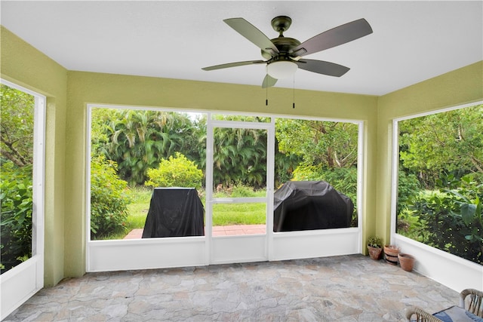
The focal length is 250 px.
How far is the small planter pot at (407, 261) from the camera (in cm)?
327.3
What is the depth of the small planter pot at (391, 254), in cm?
348.0
